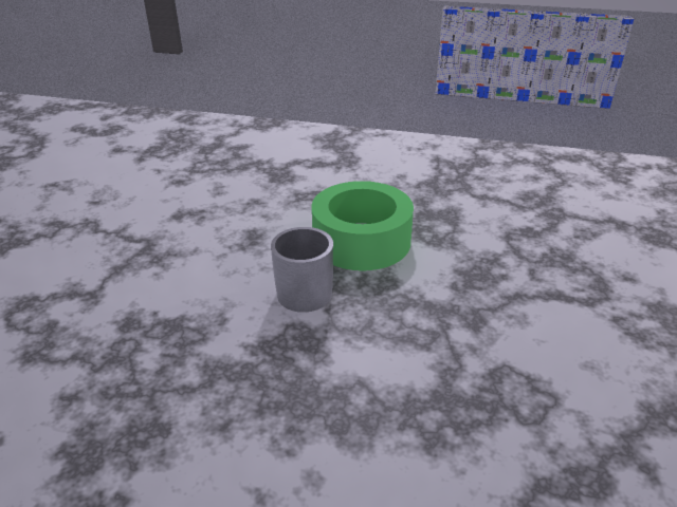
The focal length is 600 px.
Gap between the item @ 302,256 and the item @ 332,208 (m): 0.027
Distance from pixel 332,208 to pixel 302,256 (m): 0.093
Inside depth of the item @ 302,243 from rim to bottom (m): 0.059
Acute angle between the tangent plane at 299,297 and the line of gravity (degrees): 3
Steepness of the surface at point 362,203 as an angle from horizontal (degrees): 90
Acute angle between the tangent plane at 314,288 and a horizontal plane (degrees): 88
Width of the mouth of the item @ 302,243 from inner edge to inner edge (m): 0.052
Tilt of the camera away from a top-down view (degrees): 54
